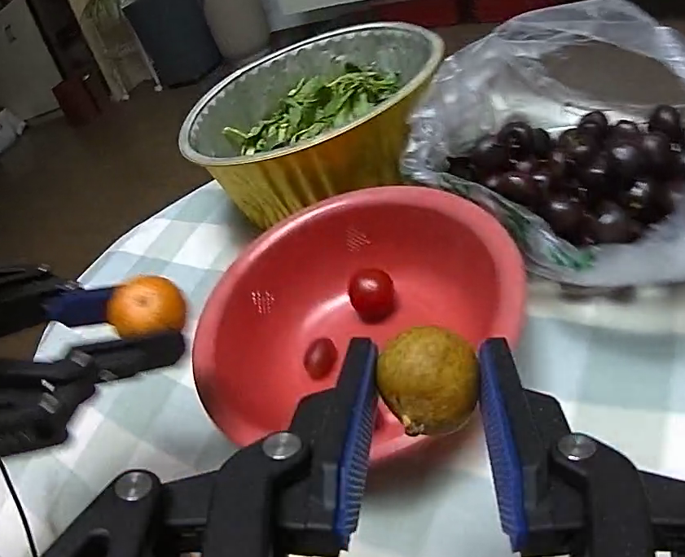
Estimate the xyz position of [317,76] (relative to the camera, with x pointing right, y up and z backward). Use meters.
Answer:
(-0.031, 0.211, -0.496)

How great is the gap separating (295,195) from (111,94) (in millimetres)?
2971

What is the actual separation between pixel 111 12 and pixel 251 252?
273.1cm

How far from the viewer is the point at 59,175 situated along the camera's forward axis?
224.5 cm

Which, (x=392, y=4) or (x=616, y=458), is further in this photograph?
(x=392, y=4)

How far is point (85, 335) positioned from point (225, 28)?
6.733 feet

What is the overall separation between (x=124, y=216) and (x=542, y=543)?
5.927 ft

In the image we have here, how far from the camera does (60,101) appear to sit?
267.3cm

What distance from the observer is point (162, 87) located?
100.95 inches

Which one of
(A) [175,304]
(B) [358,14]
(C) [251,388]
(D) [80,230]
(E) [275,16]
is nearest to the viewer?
(A) [175,304]

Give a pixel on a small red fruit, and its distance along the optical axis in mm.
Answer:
[319, 356], 310 mm

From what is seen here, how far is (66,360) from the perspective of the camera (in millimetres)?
172

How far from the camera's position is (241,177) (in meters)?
0.373

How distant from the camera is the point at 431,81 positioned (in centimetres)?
34.1

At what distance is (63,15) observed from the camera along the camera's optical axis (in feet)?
8.155

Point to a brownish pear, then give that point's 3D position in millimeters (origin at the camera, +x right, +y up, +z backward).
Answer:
[428,379], at (18, -22, -108)

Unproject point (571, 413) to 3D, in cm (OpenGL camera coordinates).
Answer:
(11.9, -7.5, -24.0)

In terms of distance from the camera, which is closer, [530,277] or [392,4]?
[530,277]

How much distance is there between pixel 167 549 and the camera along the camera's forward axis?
7.3 centimetres
